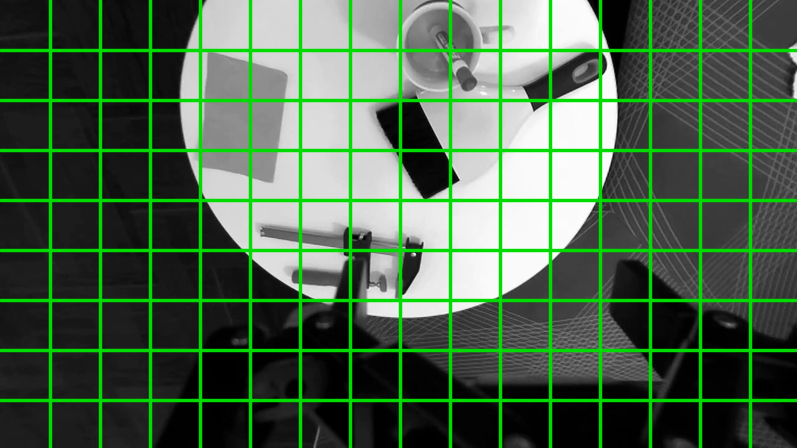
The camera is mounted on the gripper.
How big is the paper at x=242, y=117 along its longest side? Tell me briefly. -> Approximately 15.6 centimeters.
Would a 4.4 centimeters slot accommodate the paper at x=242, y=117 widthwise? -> No.
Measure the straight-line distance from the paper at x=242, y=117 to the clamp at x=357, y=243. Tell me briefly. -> Looks like 24.1 centimeters.
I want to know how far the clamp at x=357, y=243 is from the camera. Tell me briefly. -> Roughly 69.6 centimeters.
